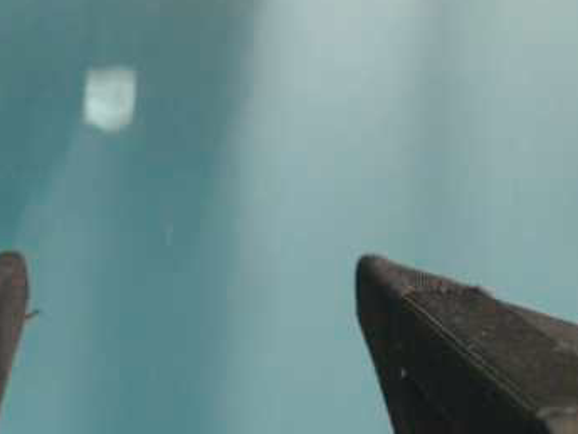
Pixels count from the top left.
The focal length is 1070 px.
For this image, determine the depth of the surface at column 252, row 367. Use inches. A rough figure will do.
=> about 8 in
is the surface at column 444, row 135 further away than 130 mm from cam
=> yes
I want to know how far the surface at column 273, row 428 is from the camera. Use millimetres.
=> about 208 mm
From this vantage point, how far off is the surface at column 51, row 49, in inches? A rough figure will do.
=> about 9 in
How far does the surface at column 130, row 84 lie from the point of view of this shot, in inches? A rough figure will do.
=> about 9 in
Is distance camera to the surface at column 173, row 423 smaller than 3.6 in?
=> no
